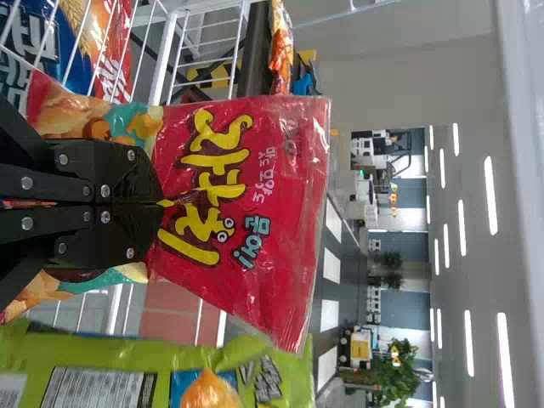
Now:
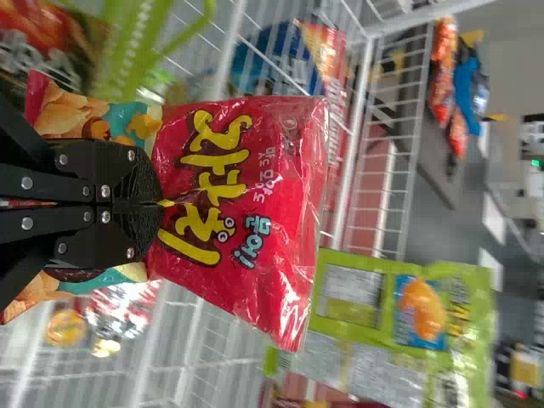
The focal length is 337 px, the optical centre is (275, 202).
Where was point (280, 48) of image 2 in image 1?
out of view
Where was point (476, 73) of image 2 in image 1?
[312, 89]
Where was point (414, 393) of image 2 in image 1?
out of view
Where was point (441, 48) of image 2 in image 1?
[279, 60]
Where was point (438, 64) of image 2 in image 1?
[276, 74]
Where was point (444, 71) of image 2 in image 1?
[283, 83]
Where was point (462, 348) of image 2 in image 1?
out of view
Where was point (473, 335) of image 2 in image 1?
out of view
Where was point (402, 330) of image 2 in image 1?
out of view
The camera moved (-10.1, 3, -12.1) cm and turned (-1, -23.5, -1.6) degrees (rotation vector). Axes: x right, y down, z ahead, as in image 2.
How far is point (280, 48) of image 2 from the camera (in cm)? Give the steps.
Same point in image 1: out of view, so can't triangulate
Estimated depth: about 47.1 cm
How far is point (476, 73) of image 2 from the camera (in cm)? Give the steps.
Same point in image 1: (312, 89)
Lens distortion: small
Corrected for the turn = (312, 89) rotated by (1, 23.5, 1.6) degrees = (473, 68)
Shift in y = 68 - 73 = -5 px, too small to triangulate
Estimated depth: about 148.8 cm
